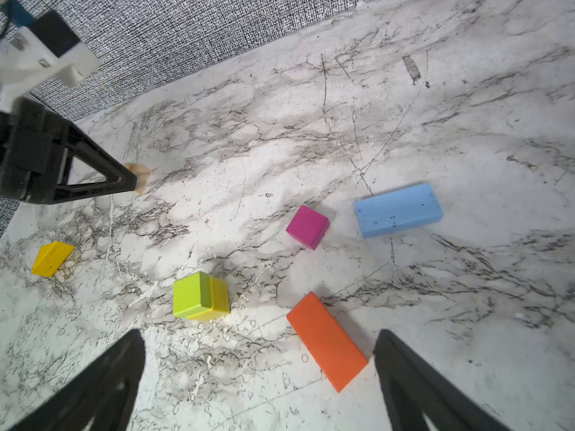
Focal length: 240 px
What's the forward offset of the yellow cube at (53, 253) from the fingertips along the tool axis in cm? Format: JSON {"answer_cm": 25.0}
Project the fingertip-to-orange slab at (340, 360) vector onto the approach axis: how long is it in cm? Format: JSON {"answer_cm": 4.5}
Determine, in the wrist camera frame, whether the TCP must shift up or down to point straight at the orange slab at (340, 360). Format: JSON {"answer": "down"}
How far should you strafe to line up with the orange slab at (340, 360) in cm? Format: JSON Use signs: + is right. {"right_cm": 5.9}
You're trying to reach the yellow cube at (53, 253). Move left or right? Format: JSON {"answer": "left"}
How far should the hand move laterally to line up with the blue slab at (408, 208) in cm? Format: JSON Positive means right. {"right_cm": 12.2}
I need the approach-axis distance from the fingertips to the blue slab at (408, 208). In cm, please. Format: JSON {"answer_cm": 11.1}
